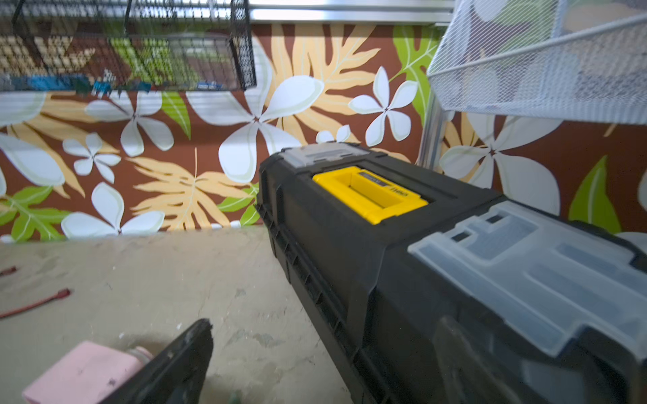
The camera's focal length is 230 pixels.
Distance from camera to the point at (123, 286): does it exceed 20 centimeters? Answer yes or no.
yes
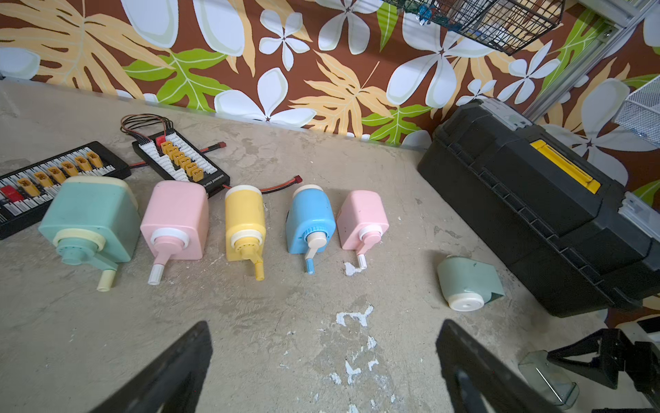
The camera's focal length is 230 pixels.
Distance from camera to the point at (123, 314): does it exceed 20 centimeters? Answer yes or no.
yes
